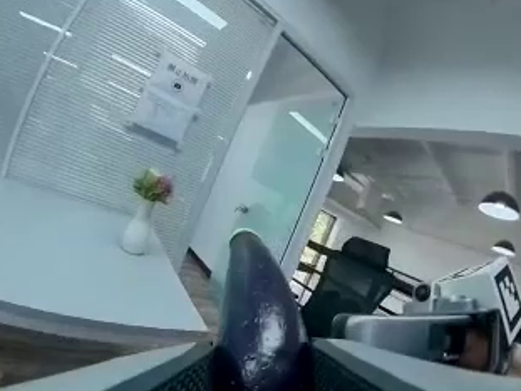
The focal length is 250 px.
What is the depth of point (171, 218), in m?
1.53
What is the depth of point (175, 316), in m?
0.59
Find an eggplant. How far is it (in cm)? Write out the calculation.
Position in the image: (258, 338)
Endpoints: (218, 338), (307, 338)
Size in pixels = 307 - 218 = 89 px
Real size: about 3.8 cm
Depth = focal length * real size / size in pixels = 250 * 3.8 / 89 = 10.7 cm
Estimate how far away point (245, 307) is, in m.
0.11
